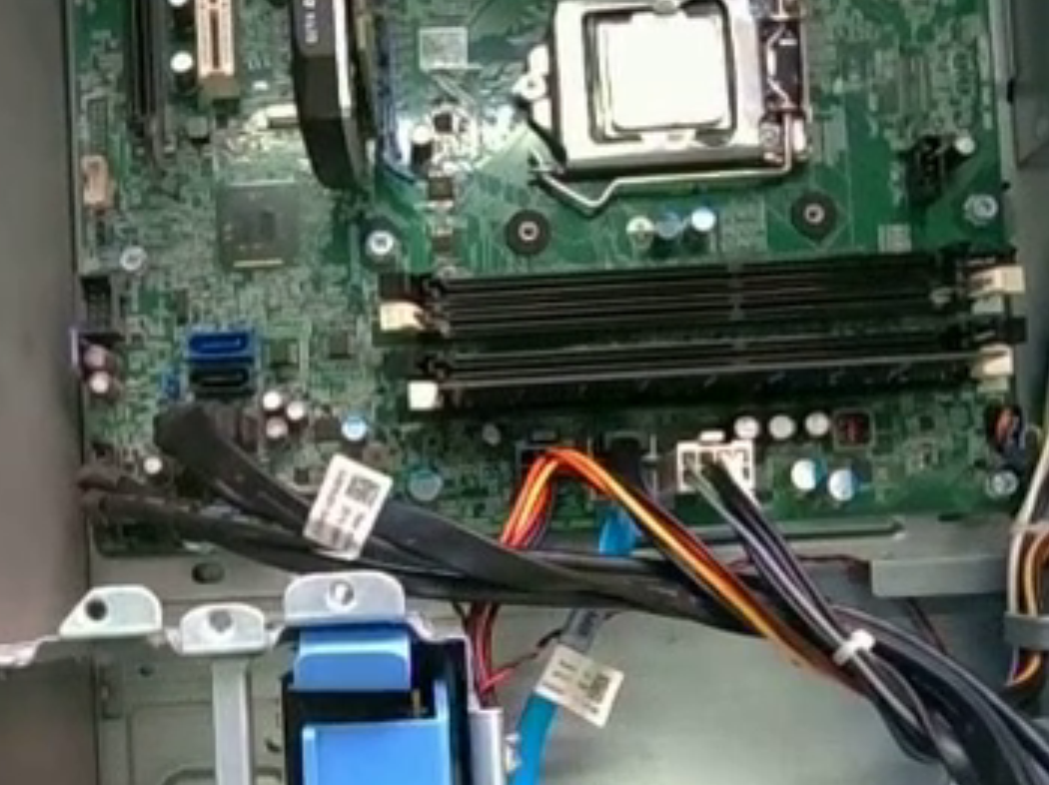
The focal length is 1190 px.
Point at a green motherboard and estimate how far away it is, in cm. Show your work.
Position in the image: (627, 178)
Edges: (79, 184), (1002, 184)
Size in pixels = 1002 - 79 = 923 px
Real size: about 24.4 cm
Depth = focal length * real size / size in pixels = 1190 * 24.4 / 923 = 31.5 cm
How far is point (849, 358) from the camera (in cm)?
29.9
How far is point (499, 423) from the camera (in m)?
0.310
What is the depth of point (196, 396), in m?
0.315
